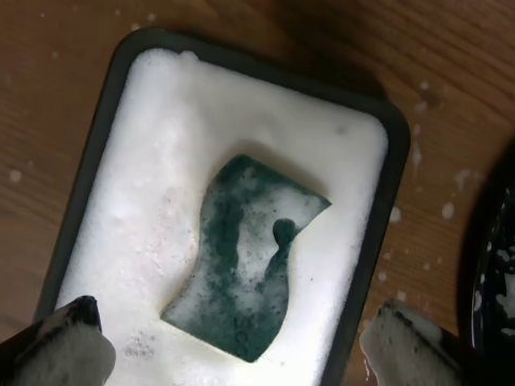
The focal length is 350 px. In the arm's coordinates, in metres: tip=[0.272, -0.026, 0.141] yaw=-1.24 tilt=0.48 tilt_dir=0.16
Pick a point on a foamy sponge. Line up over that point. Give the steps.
Foamy sponge: pixel (241, 257)
Where the gripper would land: (221, 252)
Error right in the picture: about 0.013 m
Error up in the picture: about -0.003 m
Picture right, in the arm's axes = (cos(yaw), sin(yaw)) = (cos(-1.24), sin(-1.24)) = (0.325, -0.946)
Picture up, in the arm's axes = (-sin(yaw), cos(yaw)) = (0.946, 0.325)
Move = error right * picture right + error up * picture up = 0.013 * (0.325, -0.946) + (-0.003) * (0.946, 0.325) = (0.001, -0.013) m
New position = tip + move = (0.272, -0.026) + (0.001, -0.013) = (0.273, -0.039) m
Distance to move = sqrt(0.001^2 + (-0.013)^2) = 0.013 m
Already lined up (within 0.02 m)? 0.013 < 0.02, so yes
